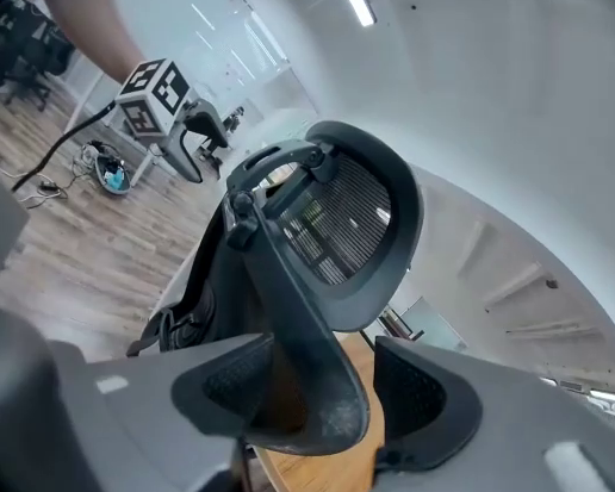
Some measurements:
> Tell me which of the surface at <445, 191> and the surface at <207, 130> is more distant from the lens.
Between the surface at <207, 130> and the surface at <445, 191>, the one that lies farther from the camera is the surface at <445, 191>.
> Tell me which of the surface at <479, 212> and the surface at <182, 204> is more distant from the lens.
Between the surface at <182, 204> and the surface at <479, 212>, the one that lies farther from the camera is the surface at <182, 204>.
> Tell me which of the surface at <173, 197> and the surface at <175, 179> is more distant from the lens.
Between the surface at <175, 179> and the surface at <173, 197>, the one that lies farther from the camera is the surface at <175, 179>.
